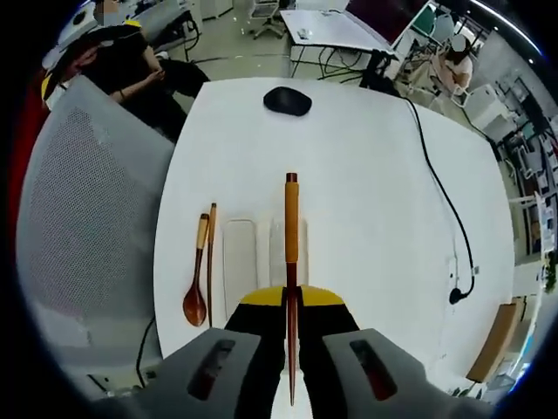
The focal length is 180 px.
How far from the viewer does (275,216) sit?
27.9 centimetres

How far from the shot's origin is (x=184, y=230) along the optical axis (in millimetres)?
264

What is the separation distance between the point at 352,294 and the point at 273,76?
5.996ft

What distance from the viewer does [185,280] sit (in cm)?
23.9

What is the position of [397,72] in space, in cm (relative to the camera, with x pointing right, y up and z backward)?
(116.4, 141.3, -133.6)

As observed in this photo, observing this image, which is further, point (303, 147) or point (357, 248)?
point (303, 147)

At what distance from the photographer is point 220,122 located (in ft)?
1.084

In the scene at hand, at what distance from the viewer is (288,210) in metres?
0.120

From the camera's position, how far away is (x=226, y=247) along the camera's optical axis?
26.0 centimetres

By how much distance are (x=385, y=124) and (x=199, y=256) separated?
460mm

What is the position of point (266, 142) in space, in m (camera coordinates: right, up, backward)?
(-0.040, 0.110, -0.319)

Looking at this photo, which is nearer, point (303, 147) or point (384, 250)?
point (384, 250)

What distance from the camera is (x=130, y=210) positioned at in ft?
0.774

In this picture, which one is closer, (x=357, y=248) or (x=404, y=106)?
(x=357, y=248)

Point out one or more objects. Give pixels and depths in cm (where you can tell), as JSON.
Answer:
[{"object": "black cable", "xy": [466, 238]}, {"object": "white tabletop", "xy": [366, 175], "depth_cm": 31.1}, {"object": "single wooden chopstick", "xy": [291, 227], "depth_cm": 11.9}, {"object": "open cutlery case", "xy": [240, 257], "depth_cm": 25.6}, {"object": "wooden spoon", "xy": [196, 288], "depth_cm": 23.1}, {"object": "black computer mouse", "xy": [288, 100], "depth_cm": 32.8}]

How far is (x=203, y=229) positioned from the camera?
0.262m

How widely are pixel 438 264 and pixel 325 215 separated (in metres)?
0.265

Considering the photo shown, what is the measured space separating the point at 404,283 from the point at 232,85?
0.560 metres
